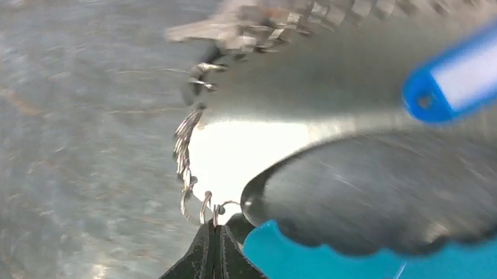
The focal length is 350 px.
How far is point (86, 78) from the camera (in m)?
0.212
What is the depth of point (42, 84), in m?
0.230
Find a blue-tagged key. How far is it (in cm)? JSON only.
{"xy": [464, 79], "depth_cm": 12.4}
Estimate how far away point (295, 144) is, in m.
0.158
